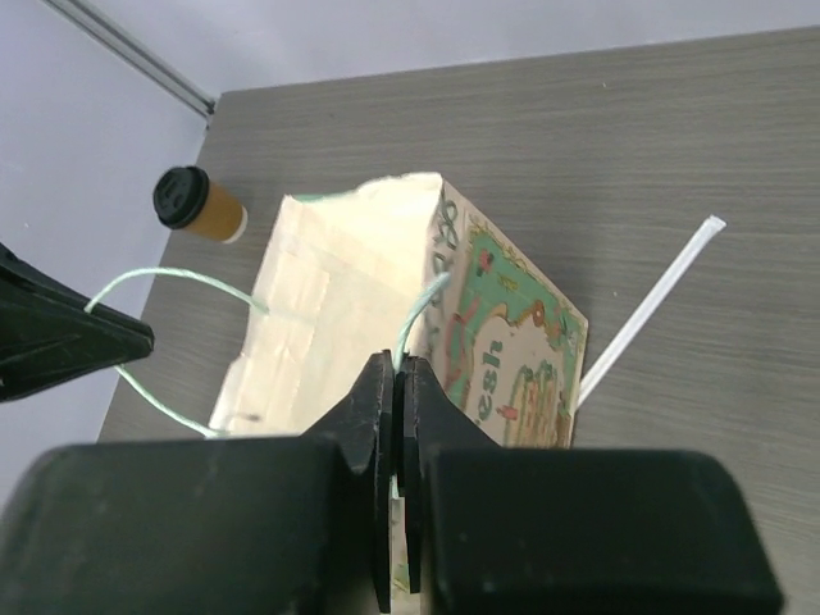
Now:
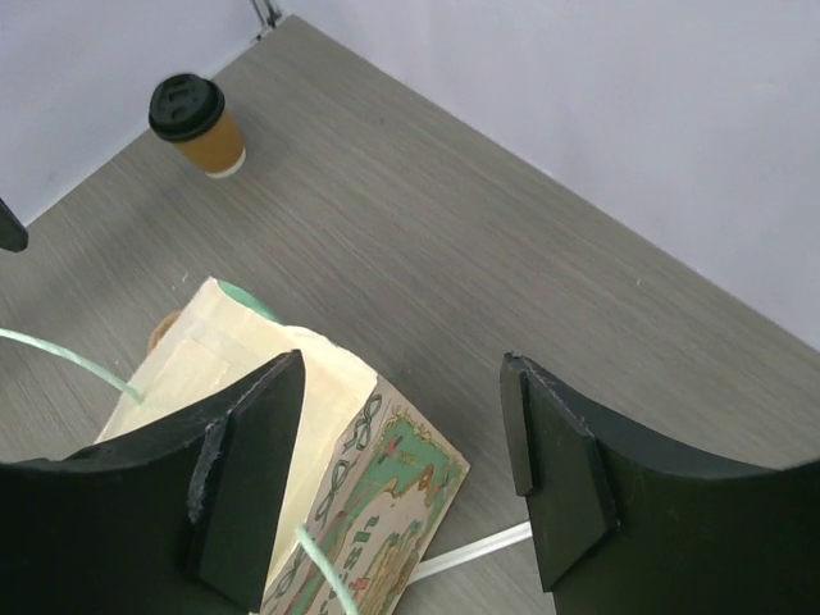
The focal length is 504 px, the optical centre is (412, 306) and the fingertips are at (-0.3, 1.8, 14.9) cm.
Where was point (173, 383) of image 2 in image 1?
[288, 296]
